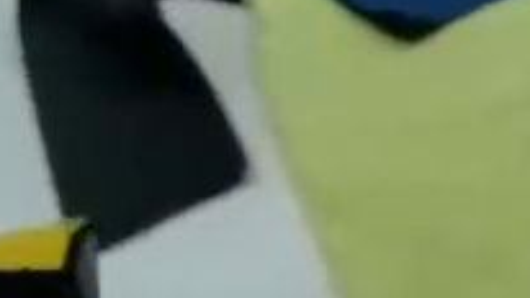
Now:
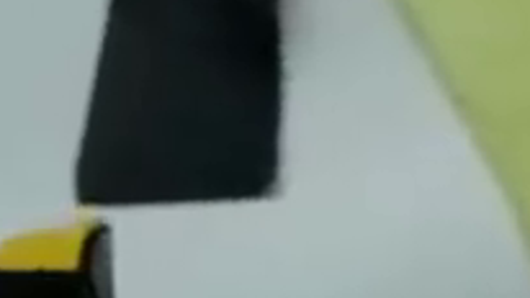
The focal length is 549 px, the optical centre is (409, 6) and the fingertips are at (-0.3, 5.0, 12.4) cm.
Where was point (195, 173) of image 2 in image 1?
[130, 209]
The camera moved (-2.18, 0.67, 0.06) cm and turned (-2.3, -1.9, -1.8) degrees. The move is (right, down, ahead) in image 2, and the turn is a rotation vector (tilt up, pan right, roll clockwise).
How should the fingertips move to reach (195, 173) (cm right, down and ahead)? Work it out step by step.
Same point in image 1: (130, 209)
Lens distortion: too large to triangulate
Depth ≈ 20.2 cm
Right of the camera ≈ -8.6 cm
Down from the camera ≈ 6.7 cm
Offset = (right, down, depth) - fingertips = (-8.6, 6.7, 20.2) - (-0.3, 5.0, 12.4) = (-8.3, 1.7, 7.8) cm
Between the fingers? no
